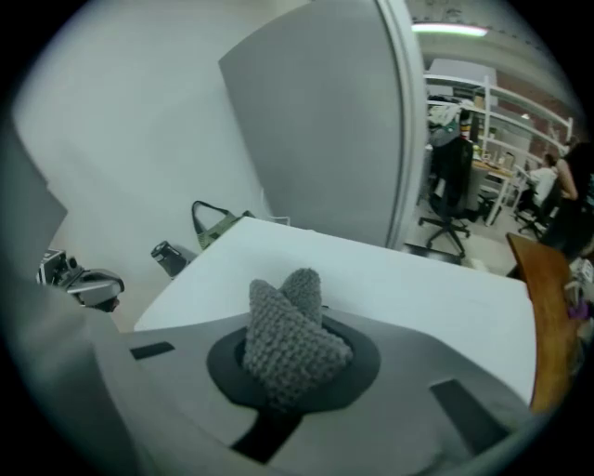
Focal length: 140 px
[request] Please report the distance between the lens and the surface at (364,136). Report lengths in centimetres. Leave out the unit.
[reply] 29.7
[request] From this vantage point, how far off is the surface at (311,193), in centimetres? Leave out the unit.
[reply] 50.6
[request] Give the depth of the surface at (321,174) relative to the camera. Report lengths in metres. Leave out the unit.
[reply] 0.435
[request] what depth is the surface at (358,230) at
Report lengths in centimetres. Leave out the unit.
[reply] 50.8
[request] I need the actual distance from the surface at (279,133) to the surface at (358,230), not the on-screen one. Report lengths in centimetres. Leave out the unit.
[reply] 43.9
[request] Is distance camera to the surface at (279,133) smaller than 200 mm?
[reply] no
